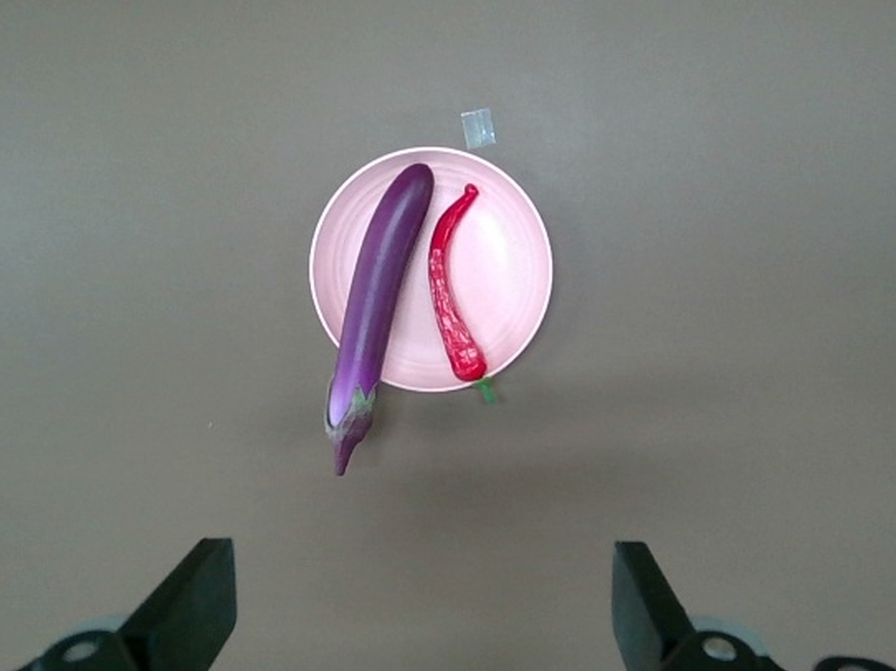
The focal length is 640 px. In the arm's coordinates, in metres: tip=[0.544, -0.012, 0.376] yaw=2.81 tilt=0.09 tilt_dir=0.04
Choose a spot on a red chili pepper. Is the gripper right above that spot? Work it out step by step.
Red chili pepper: pixel (463, 351)
Spot straight below the gripper: (491, 334)
Offset right in the image ≈ -0.021 m
Offset up in the image ≈ -0.009 m
Image right, in the arm's axes = (cos(yaw), sin(yaw)) = (cos(2.81), sin(2.81)) = (-0.946, 0.326)
Image up, in the arm's axes = (-sin(yaw), cos(yaw)) = (-0.326, -0.946)
Move = offset right × image right + offset up × image up = -0.021 × (-0.946, 0.326) + (-0.009) × (-0.326, -0.946) = (0.023, 0.002) m
New position = tip + move = (0.544, -0.012) + (0.023, 0.002) = (0.567, -0.010) m
Length of the move = √(0.023² + 0.002²) = 0.023 m
Lined up (within 0.02 m)? 0.023 ≥ 0.02, so no
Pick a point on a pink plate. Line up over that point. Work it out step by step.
Pink plate: pixel (500, 247)
Spot straight below the gripper: (491, 334)
Offset right in the image ≈ 0.008 m
Offset up in the image ≈ 0.072 m
Image right, in the arm's axes = (cos(yaw), sin(yaw)) = (cos(2.81), sin(2.81)) = (-0.946, 0.326)
Image up, in the arm's axes = (-sin(yaw), cos(yaw)) = (-0.326, -0.946)
Move = offset right × image right + offset up × image up = 0.008 × (-0.946, 0.326) + 0.072 × (-0.326, -0.946) = (-0.031, -0.066) m
New position = tip + move = (0.544, -0.012) + (-0.031, -0.066) = (0.513, -0.078) m
Length of the move = √((-0.031)² + (-0.066)²) = 0.073 m
Lined up to begin with (within 0.02 m)? 0.073 ≥ 0.02, so no
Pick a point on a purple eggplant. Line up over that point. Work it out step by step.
Purple eggplant: pixel (389, 240)
Spot straight below the gripper: (491, 334)
Offset right in the image ≈ -0.078 m
Offset up in the image ≈ 0.079 m
Image right, in the arm's axes = (cos(yaw), sin(yaw)) = (cos(2.81), sin(2.81)) = (-0.946, 0.326)
Image up, in the arm's axes = (-sin(yaw), cos(yaw)) = (-0.326, -0.946)
Move = offset right × image right + offset up × image up = -0.078 × (-0.946, 0.326) + 0.079 × (-0.326, -0.946) = (0.048, -0.100) m
New position = tip + move = (0.544, -0.012) + (0.048, -0.100) = (0.592, -0.112) m
Length of the move = √(0.048² + (-0.100)²) = 0.111 m
Lined up to begin with (within 0.02 m)? 0.111 ≥ 0.02, so no
